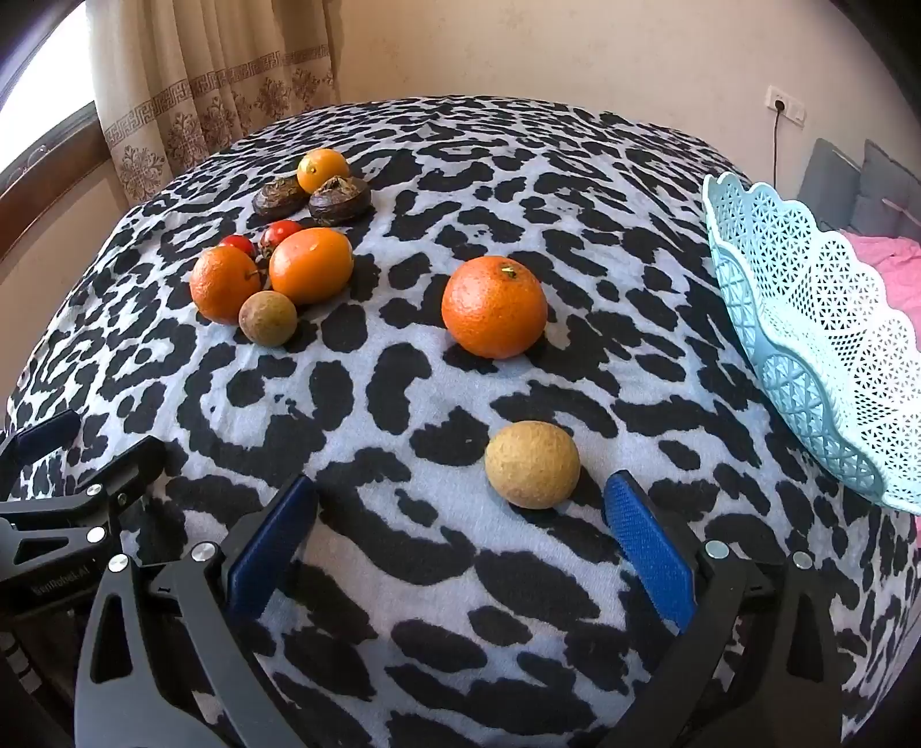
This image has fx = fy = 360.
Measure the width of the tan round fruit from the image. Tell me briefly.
About 1.1 in, judging by the image.
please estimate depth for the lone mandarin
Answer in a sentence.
I'd estimate 4.6 in.
